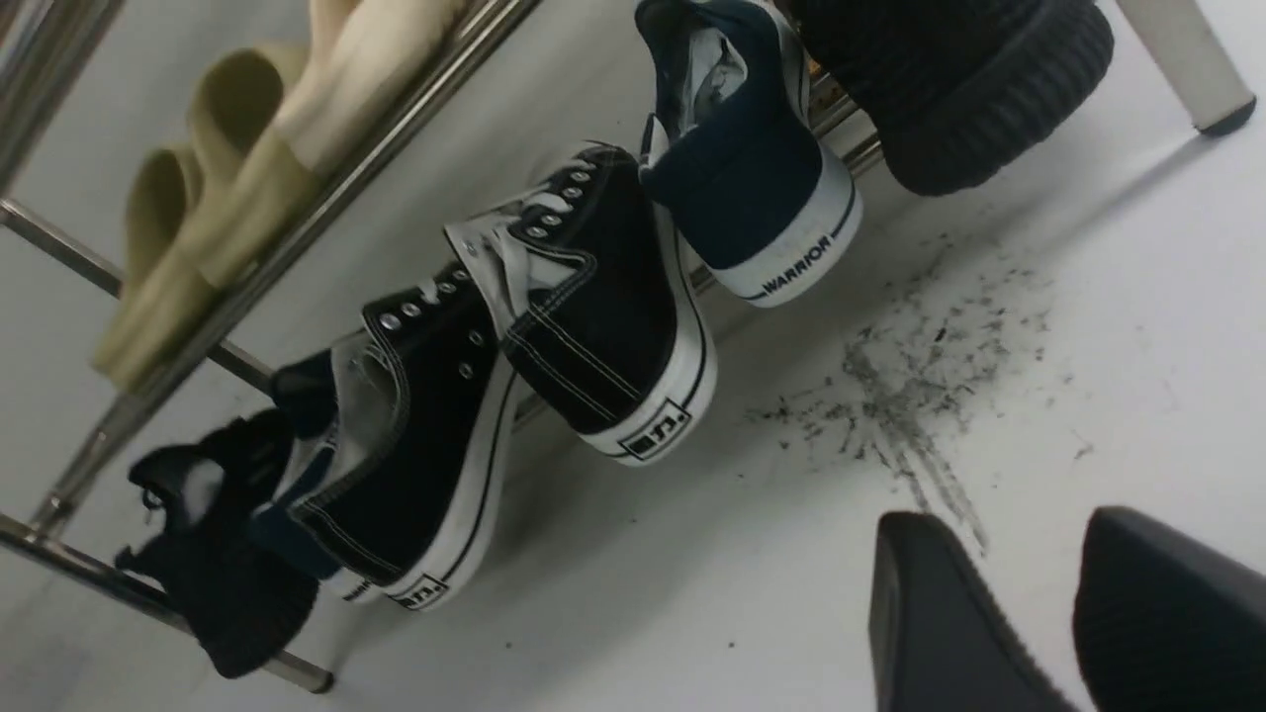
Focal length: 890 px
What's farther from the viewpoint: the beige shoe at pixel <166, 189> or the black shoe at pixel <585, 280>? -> the beige shoe
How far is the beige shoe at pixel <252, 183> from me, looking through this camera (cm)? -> 43.0 cm
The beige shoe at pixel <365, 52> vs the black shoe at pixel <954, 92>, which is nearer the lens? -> the black shoe
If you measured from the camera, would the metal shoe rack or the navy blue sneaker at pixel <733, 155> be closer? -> the navy blue sneaker
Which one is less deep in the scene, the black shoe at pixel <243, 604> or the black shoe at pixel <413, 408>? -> the black shoe at pixel <413, 408>
